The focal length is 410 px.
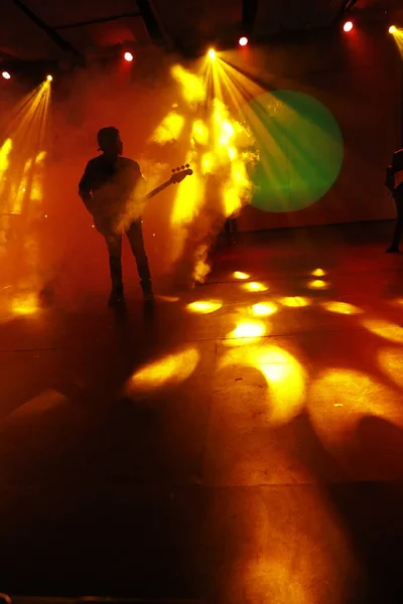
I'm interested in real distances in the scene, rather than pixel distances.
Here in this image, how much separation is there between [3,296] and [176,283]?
7.37 feet

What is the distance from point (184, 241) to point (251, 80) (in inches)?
161

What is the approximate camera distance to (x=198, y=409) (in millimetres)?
2195

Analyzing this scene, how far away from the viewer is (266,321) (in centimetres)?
346

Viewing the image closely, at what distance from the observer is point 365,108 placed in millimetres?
9195

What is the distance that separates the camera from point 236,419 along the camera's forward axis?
207 centimetres

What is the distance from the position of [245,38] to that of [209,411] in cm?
870

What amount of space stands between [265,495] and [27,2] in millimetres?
7684

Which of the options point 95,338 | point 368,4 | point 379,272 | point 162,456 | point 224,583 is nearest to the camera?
point 224,583

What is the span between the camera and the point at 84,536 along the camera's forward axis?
141 cm

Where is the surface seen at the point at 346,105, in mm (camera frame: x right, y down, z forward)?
(3216, -4381, 9219)

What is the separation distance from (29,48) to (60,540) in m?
9.52

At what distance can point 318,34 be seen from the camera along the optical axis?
8.68 m

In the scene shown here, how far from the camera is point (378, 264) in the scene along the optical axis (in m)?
5.35

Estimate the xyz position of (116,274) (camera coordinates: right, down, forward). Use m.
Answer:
(-0.93, -0.30, 4.51)

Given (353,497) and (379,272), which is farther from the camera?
(379,272)

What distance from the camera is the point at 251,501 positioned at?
152cm

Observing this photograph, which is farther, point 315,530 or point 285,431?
point 285,431

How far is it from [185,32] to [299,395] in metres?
8.30

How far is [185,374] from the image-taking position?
8.59 feet

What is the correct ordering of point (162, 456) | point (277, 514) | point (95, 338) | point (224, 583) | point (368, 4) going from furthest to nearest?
point (368, 4) > point (95, 338) > point (162, 456) > point (277, 514) > point (224, 583)

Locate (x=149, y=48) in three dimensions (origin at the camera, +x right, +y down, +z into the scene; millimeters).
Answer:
(-1065, -5202, 8508)
